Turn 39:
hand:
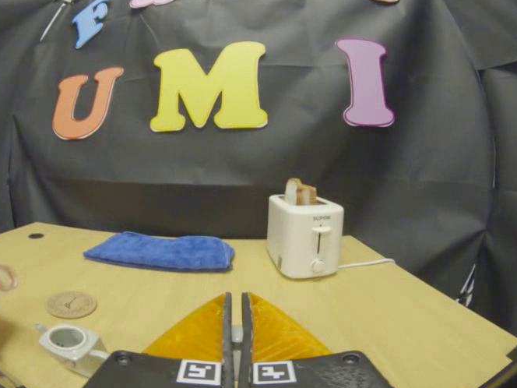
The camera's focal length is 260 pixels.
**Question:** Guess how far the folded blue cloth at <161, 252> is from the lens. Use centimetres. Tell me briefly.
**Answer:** Close to 56.4 centimeters.

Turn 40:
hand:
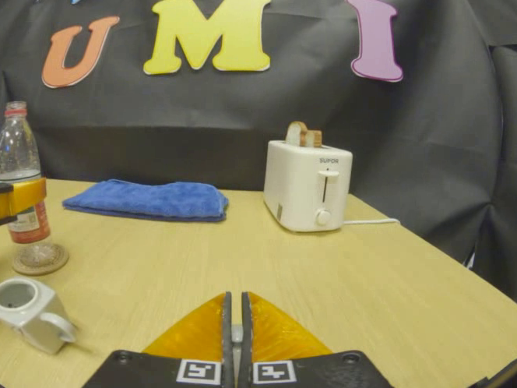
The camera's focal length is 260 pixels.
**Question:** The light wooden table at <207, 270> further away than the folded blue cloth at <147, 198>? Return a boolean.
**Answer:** false

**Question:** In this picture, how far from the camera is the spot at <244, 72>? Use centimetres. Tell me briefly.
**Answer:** Roughly 59.6 centimeters.

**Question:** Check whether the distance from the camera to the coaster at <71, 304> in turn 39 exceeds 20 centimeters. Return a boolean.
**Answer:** true

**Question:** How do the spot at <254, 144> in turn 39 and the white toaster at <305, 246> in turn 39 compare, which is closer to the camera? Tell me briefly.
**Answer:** The white toaster at <305, 246> in turn 39.

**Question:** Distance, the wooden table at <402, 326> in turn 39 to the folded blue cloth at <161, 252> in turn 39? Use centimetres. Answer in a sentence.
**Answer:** I get 53.1 centimeters.

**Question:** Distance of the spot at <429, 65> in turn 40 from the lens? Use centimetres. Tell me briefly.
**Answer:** Depth: 50.7 centimeters.

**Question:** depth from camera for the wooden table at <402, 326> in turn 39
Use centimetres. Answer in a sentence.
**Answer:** The wooden table at <402, 326> in turn 39 sits about 29.0 centimeters away.

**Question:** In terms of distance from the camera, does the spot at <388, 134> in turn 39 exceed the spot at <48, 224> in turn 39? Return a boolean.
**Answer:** false

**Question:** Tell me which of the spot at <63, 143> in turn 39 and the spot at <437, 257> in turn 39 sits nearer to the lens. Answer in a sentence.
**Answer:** The spot at <437, 257> in turn 39 sits closer.

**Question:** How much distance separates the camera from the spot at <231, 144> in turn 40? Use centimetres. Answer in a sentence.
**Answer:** It's 65.6 centimeters away.

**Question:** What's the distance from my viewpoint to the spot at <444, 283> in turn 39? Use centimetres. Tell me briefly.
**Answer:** 62.2 centimeters, roughly.

